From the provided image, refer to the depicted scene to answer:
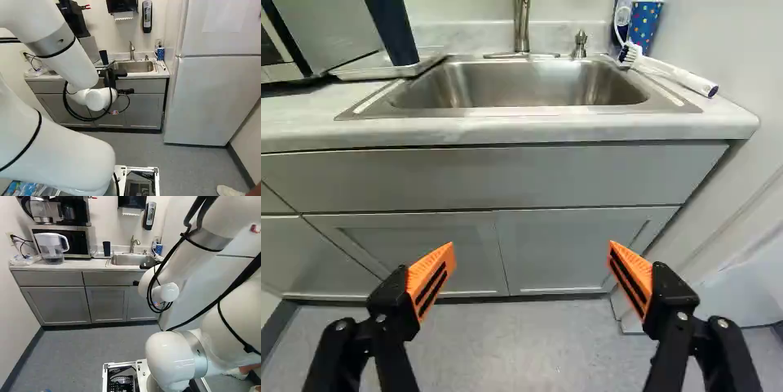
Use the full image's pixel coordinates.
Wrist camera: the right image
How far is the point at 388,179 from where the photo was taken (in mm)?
373

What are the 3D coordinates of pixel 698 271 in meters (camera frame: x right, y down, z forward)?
(0.394, 0.157, 0.449)

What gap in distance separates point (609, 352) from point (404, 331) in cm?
96.5

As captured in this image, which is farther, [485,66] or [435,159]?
[485,66]

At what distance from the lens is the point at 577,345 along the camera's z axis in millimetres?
816

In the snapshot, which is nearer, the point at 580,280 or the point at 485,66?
the point at 485,66

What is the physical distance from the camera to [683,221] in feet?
1.575

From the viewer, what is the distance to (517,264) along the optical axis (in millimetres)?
653

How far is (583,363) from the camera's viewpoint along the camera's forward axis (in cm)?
77.5

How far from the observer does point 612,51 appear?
71.3cm

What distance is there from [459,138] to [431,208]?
199mm

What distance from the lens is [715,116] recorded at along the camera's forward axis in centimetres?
31.5

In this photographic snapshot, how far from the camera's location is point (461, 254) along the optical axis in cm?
59.5

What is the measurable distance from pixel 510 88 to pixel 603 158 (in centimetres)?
49.7

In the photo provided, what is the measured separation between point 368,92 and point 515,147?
0.366 metres

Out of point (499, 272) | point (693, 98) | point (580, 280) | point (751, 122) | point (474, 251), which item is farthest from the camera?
point (580, 280)

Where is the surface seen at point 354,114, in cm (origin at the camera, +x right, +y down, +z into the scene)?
(-30.2, -15.3, 33.3)
